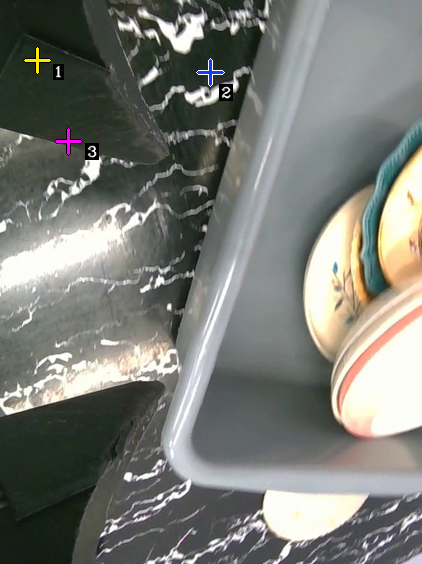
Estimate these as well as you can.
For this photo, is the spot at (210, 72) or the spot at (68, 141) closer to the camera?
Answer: The spot at (68, 141).
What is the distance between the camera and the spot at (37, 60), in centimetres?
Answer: Roughly 7.6 centimetres.
